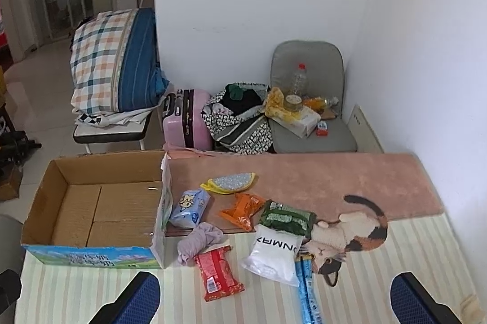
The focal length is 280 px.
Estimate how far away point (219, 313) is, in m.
0.515
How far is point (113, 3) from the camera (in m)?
2.785
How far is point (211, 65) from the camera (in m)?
1.282
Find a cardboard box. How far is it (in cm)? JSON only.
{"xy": [98, 211], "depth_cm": 60.1}
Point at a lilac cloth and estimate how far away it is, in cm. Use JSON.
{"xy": [203, 235], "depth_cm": 57.8}
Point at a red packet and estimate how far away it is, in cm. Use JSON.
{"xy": [218, 279], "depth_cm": 52.9}
